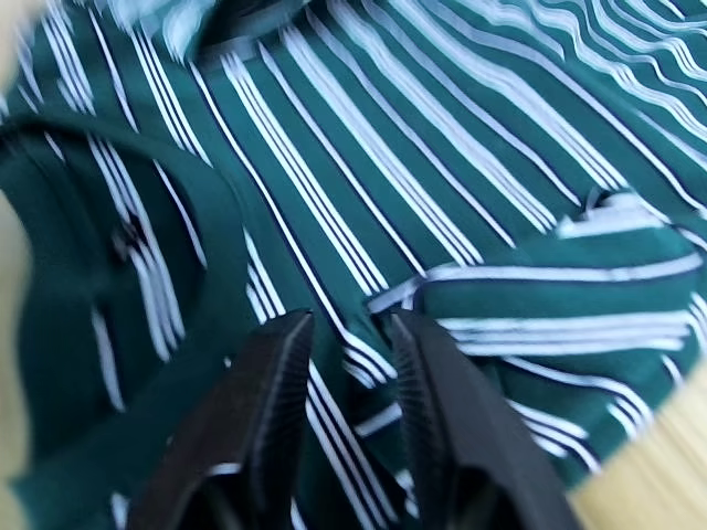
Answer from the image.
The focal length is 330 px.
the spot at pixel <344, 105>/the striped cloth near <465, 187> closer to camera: striped cloth near <465, 187>
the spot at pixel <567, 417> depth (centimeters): 11.2
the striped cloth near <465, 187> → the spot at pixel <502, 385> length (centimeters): 8.8
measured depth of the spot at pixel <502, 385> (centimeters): 11.7
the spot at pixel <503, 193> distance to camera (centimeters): 15.1
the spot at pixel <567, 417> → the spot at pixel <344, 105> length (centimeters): 17.3
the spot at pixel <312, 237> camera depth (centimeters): 14.5
